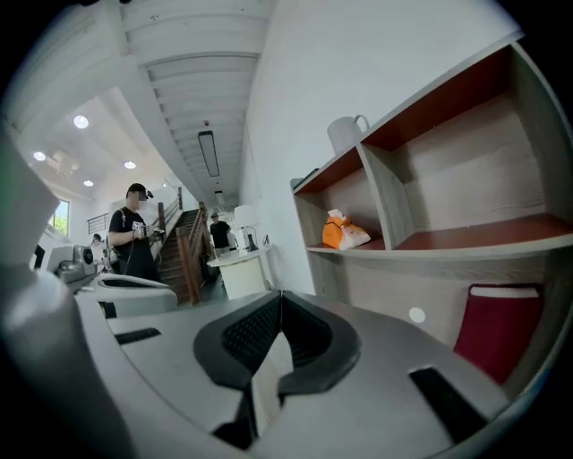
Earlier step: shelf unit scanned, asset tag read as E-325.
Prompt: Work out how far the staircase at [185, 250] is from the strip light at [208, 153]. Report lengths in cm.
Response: 159 cm

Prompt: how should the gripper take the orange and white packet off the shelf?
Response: gently, without squashing it

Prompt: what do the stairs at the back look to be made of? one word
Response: wood

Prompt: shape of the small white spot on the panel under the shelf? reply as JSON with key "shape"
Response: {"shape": "round"}

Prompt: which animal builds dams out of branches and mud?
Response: the beaver

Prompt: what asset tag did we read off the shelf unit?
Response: E-325

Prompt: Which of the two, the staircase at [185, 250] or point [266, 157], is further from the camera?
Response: the staircase at [185, 250]

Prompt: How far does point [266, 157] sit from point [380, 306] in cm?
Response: 125 cm

